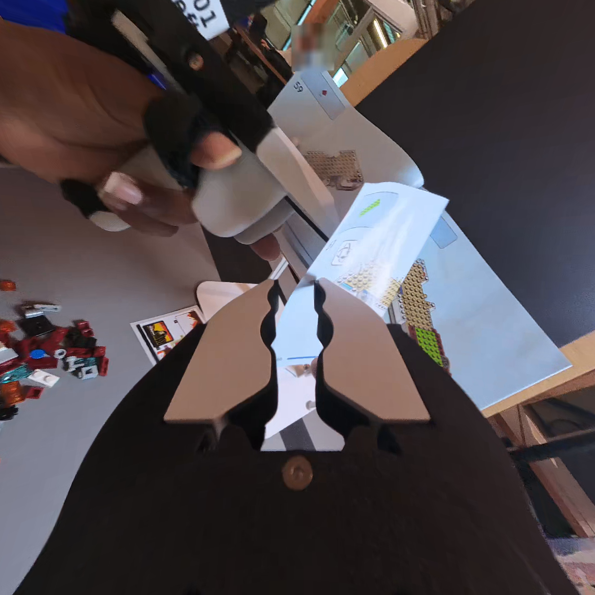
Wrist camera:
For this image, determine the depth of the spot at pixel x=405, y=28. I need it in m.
3.697 metres or so.
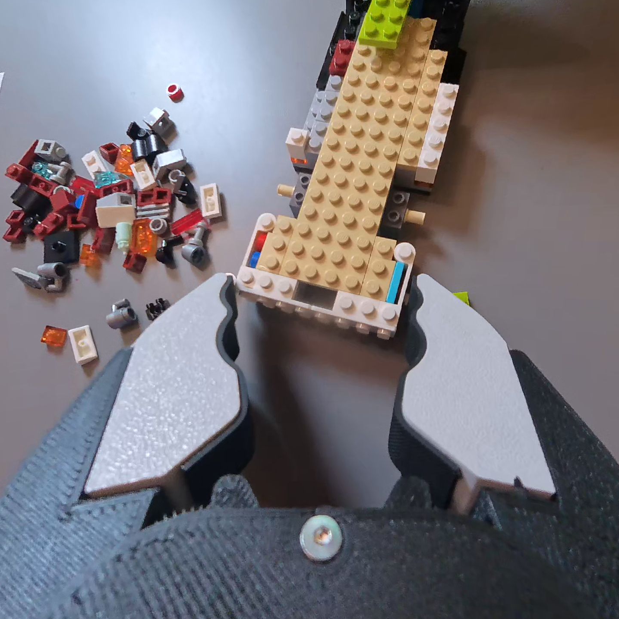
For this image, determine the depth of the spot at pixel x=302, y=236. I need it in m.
0.136 metres or so.
